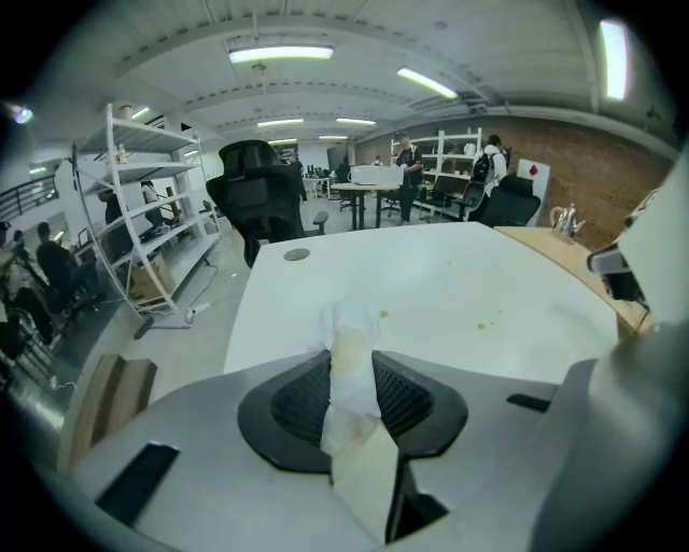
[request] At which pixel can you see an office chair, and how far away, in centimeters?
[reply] (257, 194), 65.3 cm
